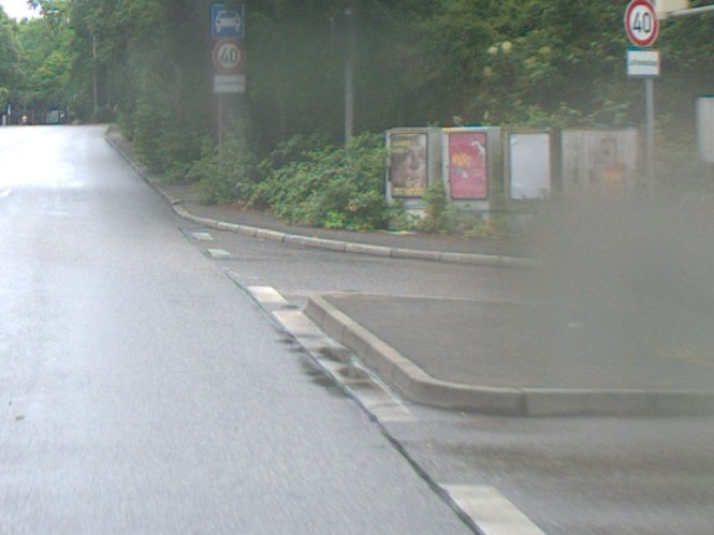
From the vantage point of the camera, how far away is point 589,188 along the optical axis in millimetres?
23259

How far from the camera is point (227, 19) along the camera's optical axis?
3132cm

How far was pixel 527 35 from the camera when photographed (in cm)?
2983

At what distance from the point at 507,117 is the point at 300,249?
6.33m

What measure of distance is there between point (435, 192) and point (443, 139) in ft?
2.97

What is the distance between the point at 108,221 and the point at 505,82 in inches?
264

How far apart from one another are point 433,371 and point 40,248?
37.7 ft

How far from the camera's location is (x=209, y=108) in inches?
1511

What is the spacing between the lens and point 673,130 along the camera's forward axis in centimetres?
2625

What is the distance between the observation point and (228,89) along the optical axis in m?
31.4

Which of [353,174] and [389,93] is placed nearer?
[353,174]

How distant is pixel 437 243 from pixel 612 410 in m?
12.9

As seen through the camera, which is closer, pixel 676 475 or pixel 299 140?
pixel 676 475

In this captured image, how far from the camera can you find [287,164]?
29579 mm

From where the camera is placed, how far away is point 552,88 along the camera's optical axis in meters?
28.3

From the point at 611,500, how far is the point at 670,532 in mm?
406

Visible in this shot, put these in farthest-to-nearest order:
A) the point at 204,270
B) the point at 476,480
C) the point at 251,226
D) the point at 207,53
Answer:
the point at 207,53 → the point at 251,226 → the point at 204,270 → the point at 476,480

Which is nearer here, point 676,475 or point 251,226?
point 676,475

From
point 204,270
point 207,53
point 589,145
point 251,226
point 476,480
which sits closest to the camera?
point 476,480

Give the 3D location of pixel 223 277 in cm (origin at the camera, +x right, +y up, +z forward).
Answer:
(-134, -10, 1758)

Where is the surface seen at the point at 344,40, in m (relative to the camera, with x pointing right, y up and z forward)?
(-0.19, 3.47, 27.80)

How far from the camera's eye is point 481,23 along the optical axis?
95.5ft

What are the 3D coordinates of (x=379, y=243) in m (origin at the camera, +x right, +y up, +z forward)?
(0.29, 0.30, 22.78)
